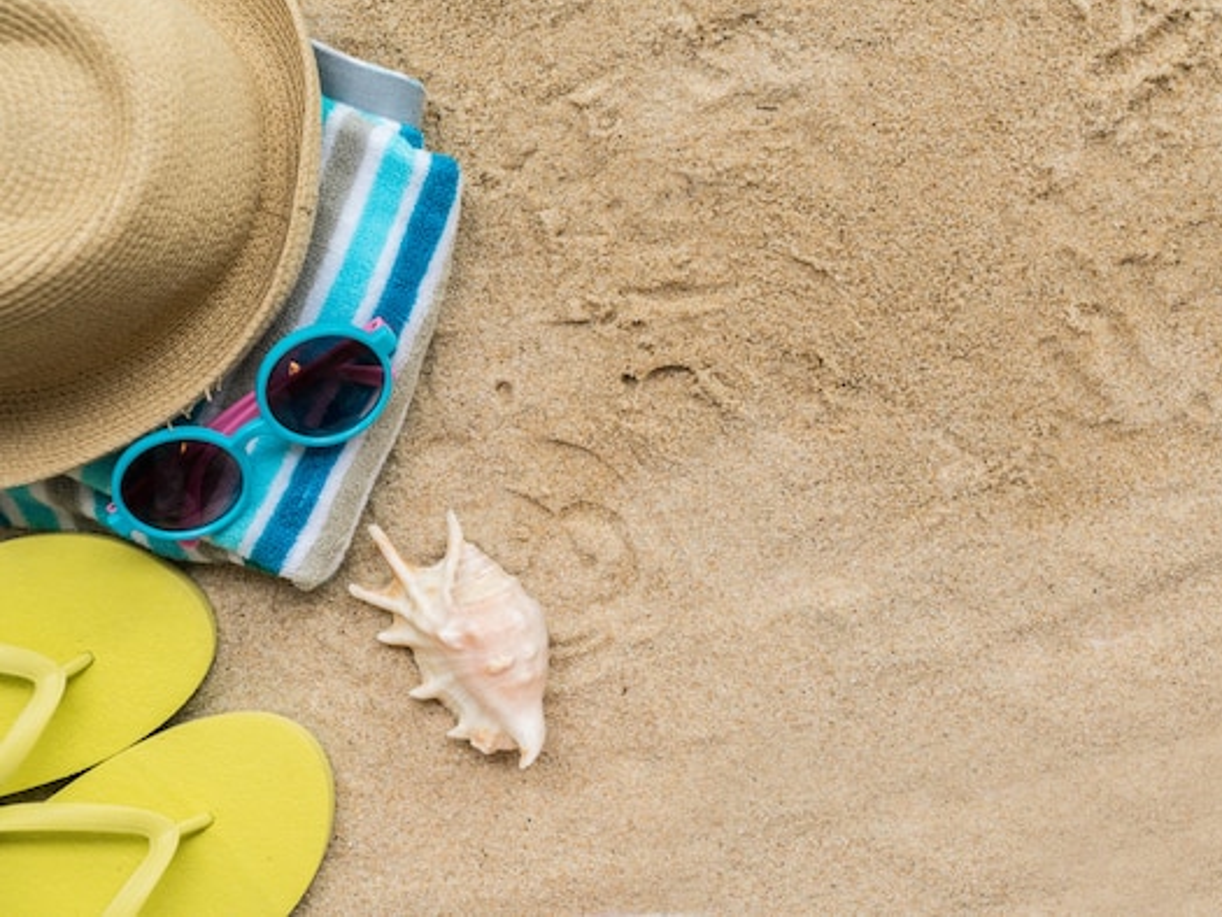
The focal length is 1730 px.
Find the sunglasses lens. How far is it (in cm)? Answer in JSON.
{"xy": [324, 387], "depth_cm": 71.1}
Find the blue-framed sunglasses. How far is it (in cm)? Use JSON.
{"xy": [278, 406], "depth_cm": 70.8}
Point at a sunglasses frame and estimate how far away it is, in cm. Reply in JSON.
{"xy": [252, 429], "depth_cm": 71.3}
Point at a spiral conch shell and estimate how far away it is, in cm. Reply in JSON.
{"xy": [471, 643], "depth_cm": 72.3}
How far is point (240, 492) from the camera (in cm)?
71.3
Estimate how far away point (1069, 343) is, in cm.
72.9
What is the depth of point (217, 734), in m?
0.749
